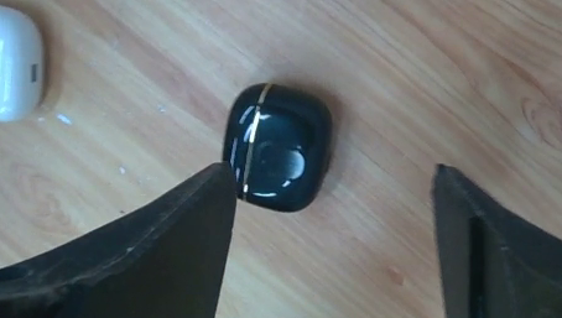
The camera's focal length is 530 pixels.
Operator: From where this photo was taken, how far away is the spot at (162, 94)? Answer in a sentence.
Robot: The distance from the camera to the spot at (162, 94) is 0.253 meters.
Operator: camera to the spot at (166, 168) distance pls
Answer in a sentence.
Robot: The distance between the camera and the spot at (166, 168) comes out to 0.265 meters.
Operator: Let me know the depth of the spot at (188, 21). Answer in a sentence.
Robot: The distance between the camera and the spot at (188, 21) comes out to 0.237 meters.
Operator: Judging from the image, how far is the spot at (188, 21) from the spot at (162, 94)? Answer in a sentence.
Robot: The spot at (188, 21) and the spot at (162, 94) are 0.037 meters apart.
Operator: Looking at this photo, would you say the spot at (265, 165) is nearer to the camera than the spot at (259, 220)? Reply YES or NO.
Robot: YES
Operator: distance from camera to the spot at (423, 109)? Answer in a sentence.
Robot: The camera sees the spot at (423, 109) at a depth of 0.215 meters.
